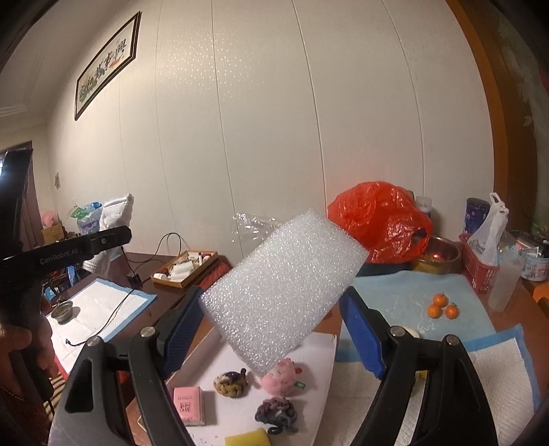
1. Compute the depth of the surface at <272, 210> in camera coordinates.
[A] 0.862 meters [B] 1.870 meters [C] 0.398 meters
[A] 0.862 meters
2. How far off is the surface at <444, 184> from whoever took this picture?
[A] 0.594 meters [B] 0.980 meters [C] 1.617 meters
[A] 0.594 meters
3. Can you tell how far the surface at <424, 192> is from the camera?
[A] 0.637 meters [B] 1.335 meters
[A] 0.637 meters
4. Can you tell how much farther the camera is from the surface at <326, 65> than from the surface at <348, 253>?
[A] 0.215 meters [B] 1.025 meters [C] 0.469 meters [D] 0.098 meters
[C] 0.469 meters
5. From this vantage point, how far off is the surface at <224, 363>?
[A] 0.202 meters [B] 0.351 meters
[B] 0.351 meters
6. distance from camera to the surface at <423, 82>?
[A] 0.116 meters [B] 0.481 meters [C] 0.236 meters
[B] 0.481 meters
